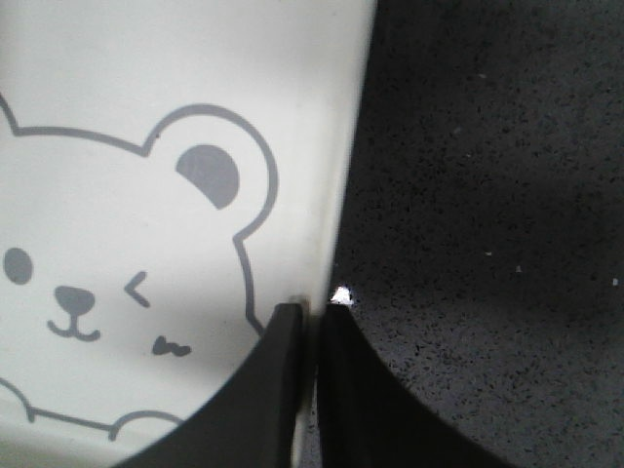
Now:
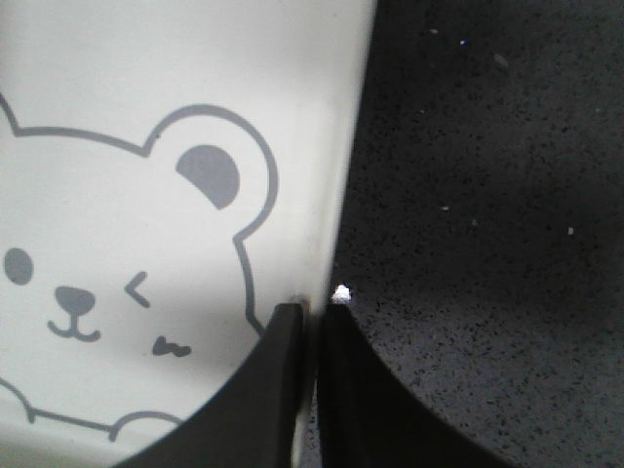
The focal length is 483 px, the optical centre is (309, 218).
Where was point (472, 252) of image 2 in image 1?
[516, 300]
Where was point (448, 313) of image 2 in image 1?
[490, 360]
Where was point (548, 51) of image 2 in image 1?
[600, 102]
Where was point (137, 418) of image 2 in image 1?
moved
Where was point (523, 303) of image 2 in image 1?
[565, 353]
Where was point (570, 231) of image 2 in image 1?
[616, 283]
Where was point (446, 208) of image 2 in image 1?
[490, 254]
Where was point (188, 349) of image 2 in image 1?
moved
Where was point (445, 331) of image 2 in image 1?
[485, 379]
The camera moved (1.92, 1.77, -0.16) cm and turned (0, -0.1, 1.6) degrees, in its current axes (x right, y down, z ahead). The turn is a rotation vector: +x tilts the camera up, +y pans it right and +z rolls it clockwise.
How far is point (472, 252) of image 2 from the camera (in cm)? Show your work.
Same point in image 1: (516, 300)
Lens distortion: small
With the camera's turn undone = (516, 300) rotated by (0, 0.1, -1.6) degrees = (519, 294)
Parallax in x = 519 - 472 = 47 px
Pixels from centre = 519 - 309 = 210 px
Depth = (focal length · move right - pixels from centre · move ahead) / parallax = (483 · 1.92 - 210 · (-0.16)) / 47 = (927.36 - (-33.6)) / 47 = 960.96 / 47 = 20.4 cm
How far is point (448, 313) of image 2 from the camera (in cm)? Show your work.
Same point in image 1: (490, 360)
Lens distortion: small
With the camera's turn undone = (490, 360) rotated by (0, 0.1, -1.6) degrees = (495, 355)
Parallax in x = 495 - 448 = 47 px
Pixels from centre = 495 - 309 = 186 px
Depth = (focal length · move right - pixels from centre · move ahead) / parallax = (483 · 1.92 - 186 · (-0.16)) / 47 = (927.36 - (-29.76)) / 47 = 957.12 / 47 = 20.4 cm
